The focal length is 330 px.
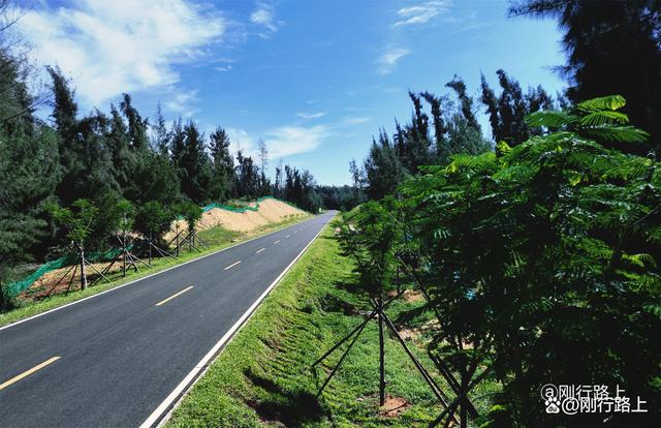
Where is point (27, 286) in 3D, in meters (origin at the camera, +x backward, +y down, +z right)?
(-18.70, 4.10, -17.08)

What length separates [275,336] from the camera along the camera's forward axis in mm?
9906

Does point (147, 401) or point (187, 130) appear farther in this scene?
point (187, 130)

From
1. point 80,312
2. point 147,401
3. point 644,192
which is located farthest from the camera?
point 80,312

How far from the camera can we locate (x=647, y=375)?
196 centimetres

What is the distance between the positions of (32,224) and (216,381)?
19.8 m

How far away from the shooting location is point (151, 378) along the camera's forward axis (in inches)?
264

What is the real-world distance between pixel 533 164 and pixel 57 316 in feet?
45.1

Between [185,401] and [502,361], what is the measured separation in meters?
5.45

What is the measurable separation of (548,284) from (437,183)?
1492 millimetres

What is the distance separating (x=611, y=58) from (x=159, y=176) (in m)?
30.3

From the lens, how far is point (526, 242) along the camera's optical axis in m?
2.35

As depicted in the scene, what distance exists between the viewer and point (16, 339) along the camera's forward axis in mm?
8844

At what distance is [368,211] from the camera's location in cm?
978

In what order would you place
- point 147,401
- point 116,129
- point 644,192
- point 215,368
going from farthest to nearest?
point 116,129 → point 215,368 → point 147,401 → point 644,192

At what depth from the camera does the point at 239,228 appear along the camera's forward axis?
44.2 metres

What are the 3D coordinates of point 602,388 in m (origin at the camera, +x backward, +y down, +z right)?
(-2.04, 1.07, 1.68)

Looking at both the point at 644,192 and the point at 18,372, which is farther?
the point at 18,372

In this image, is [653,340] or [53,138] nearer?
[653,340]

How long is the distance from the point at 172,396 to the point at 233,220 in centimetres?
4132

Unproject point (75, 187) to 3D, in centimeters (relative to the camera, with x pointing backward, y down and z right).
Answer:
(-2661, -211, -2041)

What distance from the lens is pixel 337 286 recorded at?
56.0ft

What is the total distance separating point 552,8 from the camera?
7223 mm
